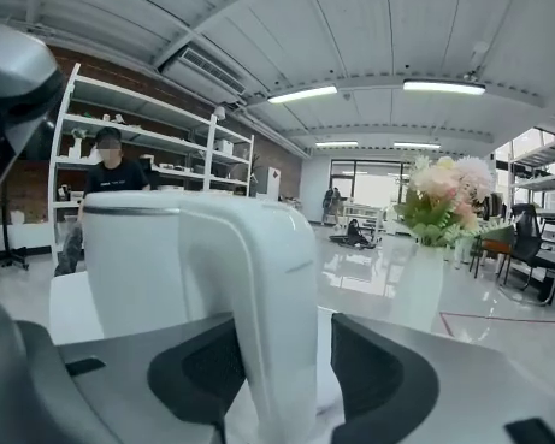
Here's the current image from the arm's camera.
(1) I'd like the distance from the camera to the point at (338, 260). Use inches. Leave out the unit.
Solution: 91.8
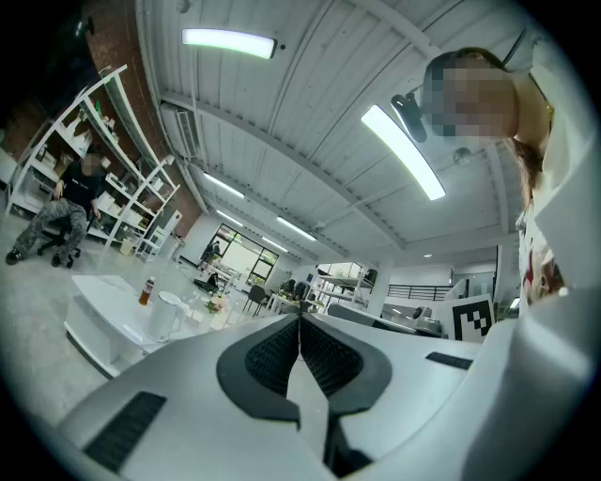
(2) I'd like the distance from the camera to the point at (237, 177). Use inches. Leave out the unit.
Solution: 131.1
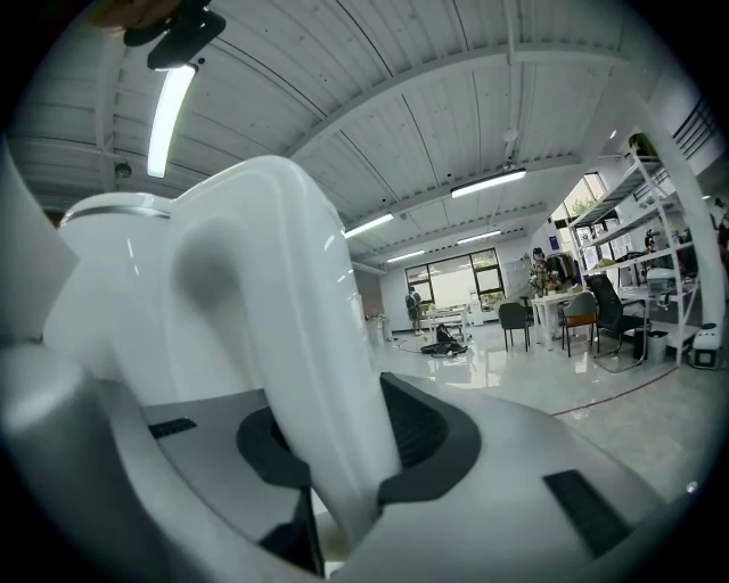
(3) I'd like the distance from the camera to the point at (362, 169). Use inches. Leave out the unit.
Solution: 82.2
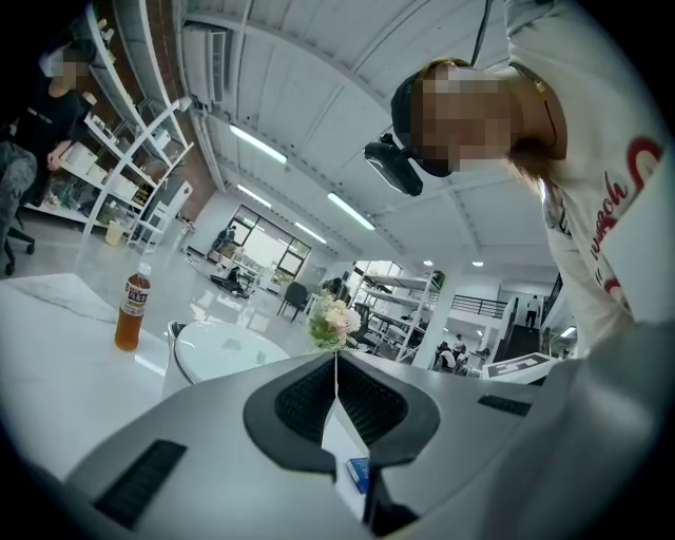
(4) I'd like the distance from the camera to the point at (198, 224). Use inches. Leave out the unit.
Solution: 179.0
